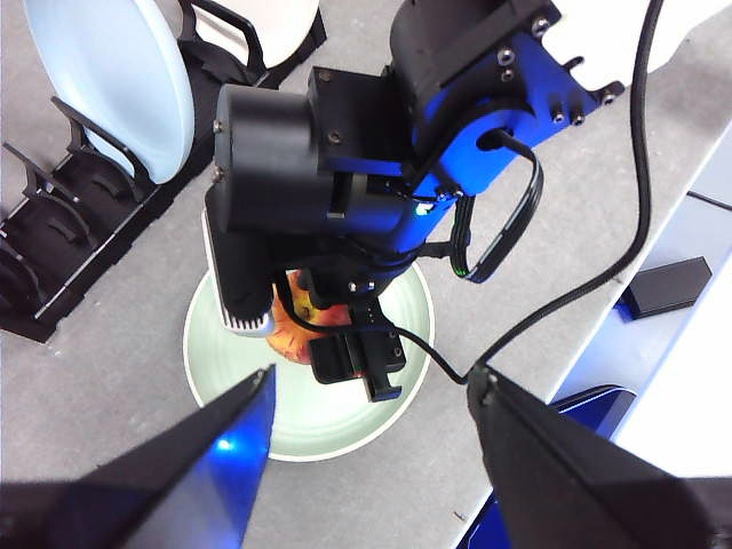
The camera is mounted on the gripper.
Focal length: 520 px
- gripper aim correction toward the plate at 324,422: 3.9 cm to the left, then 17.8 cm down
